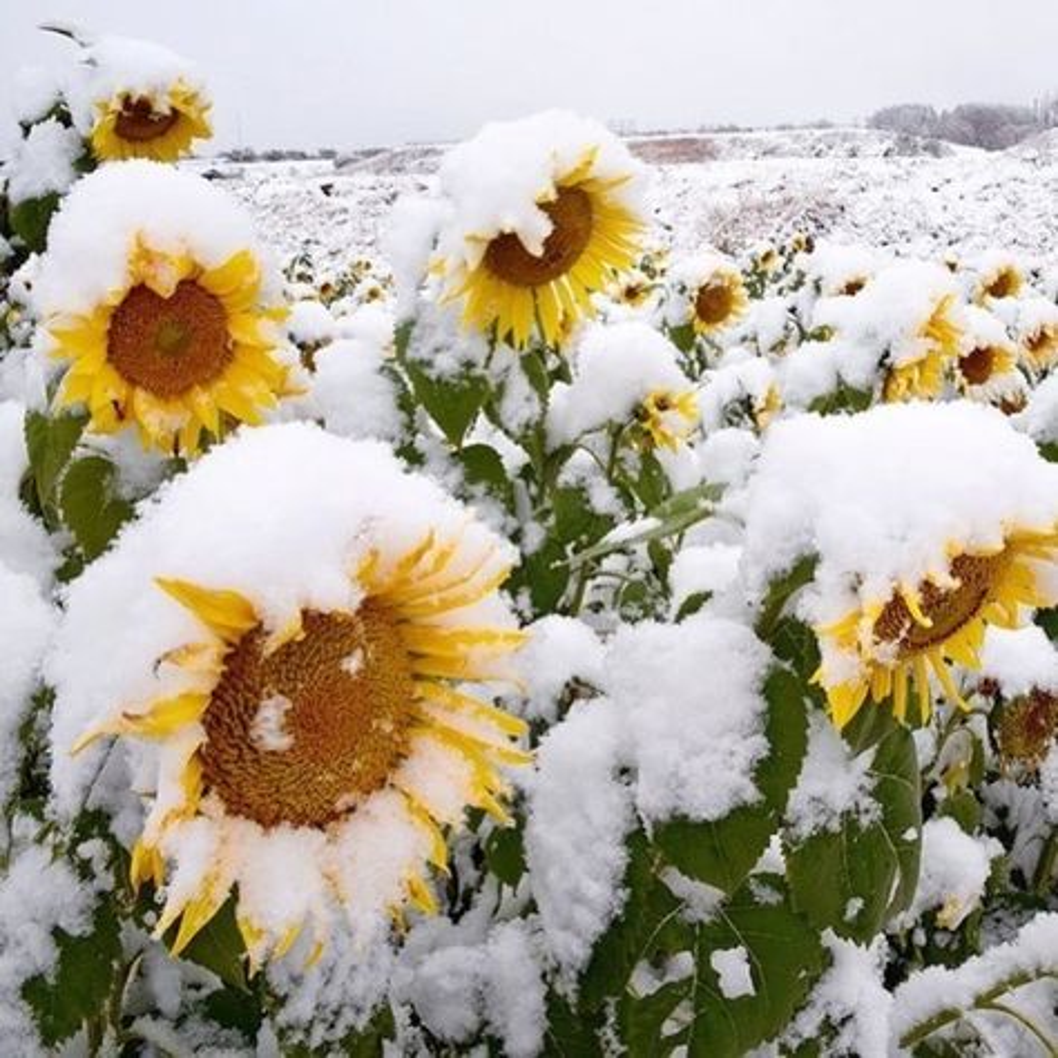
* **the yellow flower @ <322, 742> real width:** 27.1 centimetres.
* **true width of the brown flower center @ <309, 719>:** 13.4 centimetres.
